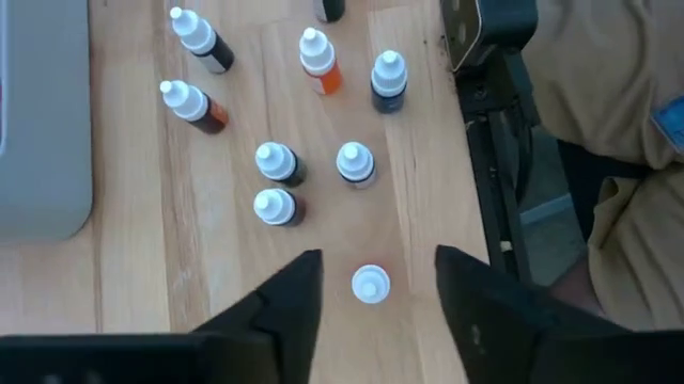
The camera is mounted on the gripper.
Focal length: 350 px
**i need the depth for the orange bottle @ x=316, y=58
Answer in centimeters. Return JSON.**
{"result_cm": 17.0}

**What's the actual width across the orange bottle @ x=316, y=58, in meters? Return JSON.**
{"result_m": 0.017}

